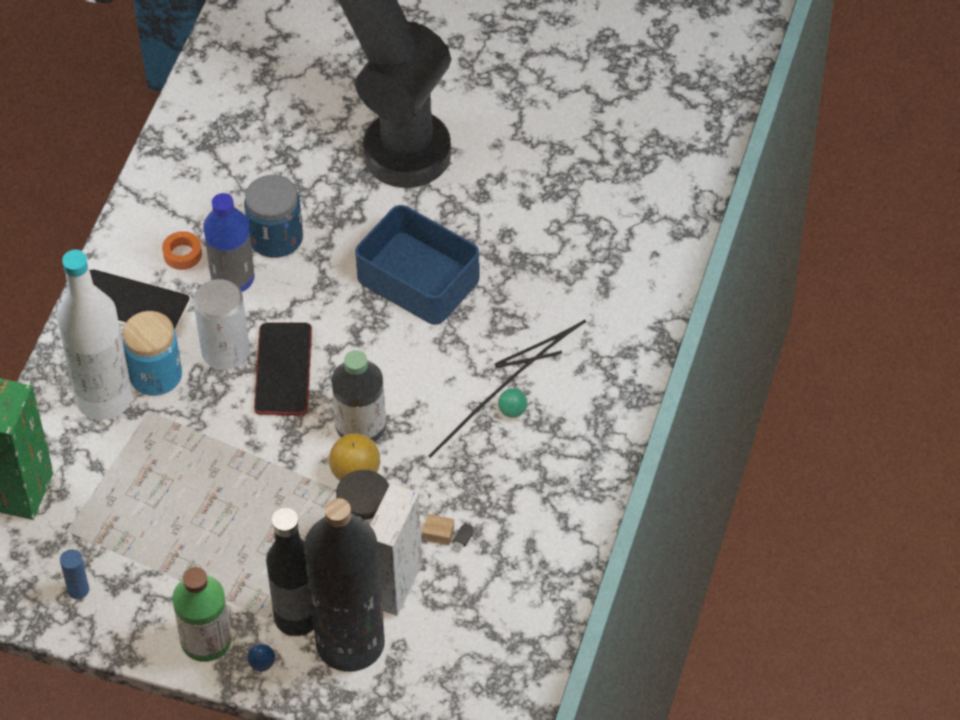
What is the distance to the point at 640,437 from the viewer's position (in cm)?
372.8

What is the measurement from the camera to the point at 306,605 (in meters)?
3.506

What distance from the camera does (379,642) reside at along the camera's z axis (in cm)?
351.3

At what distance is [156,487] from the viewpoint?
3.691 meters

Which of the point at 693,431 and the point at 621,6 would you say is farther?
the point at 621,6

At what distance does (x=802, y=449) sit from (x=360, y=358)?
1381 millimetres

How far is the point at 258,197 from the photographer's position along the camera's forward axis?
12.609 feet

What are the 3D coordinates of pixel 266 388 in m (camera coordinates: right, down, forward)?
(-0.285, 0.038, 3.771)

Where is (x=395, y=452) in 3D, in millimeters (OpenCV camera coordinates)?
(-111, 122, 3719)

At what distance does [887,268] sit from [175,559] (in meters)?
1.838

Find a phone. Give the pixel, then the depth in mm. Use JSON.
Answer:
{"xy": [283, 369], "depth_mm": 3788}

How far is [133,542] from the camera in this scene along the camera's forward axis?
3.642 metres

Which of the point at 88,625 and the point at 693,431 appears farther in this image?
the point at 693,431

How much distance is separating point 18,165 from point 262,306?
1462 millimetres

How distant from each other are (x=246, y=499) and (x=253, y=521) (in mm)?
36

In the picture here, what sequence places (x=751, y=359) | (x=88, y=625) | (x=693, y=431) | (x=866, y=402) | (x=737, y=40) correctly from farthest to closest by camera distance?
(x=866, y=402)
(x=751, y=359)
(x=737, y=40)
(x=693, y=431)
(x=88, y=625)

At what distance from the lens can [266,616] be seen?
357.6cm

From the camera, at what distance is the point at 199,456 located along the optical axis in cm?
371.8
